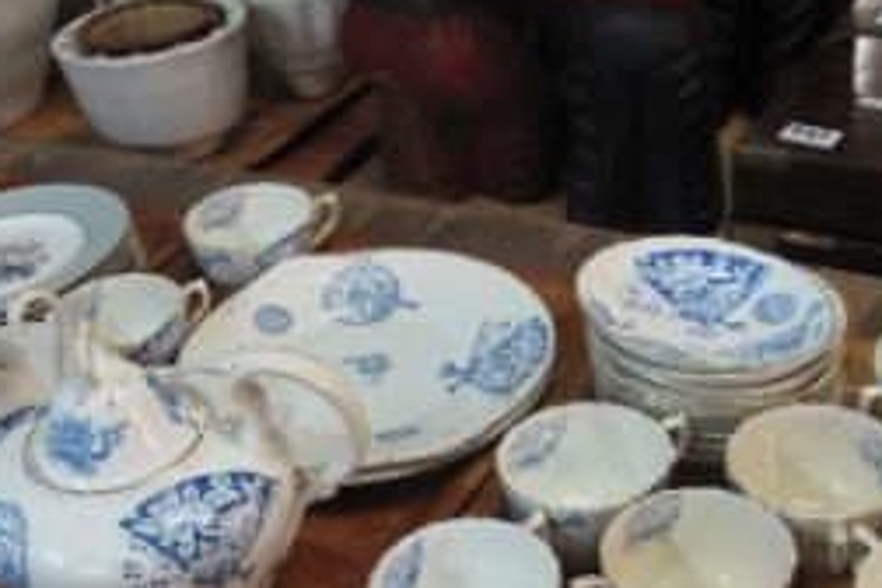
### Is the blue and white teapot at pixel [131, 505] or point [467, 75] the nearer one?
The blue and white teapot at pixel [131, 505]

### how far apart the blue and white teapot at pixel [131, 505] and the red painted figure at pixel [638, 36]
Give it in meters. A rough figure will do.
~0.7m

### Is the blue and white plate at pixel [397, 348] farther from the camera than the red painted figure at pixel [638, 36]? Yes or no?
No

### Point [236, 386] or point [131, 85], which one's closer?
Point [236, 386]

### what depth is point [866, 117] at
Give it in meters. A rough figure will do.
~1.5m

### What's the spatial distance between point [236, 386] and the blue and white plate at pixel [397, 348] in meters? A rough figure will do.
~0.3m

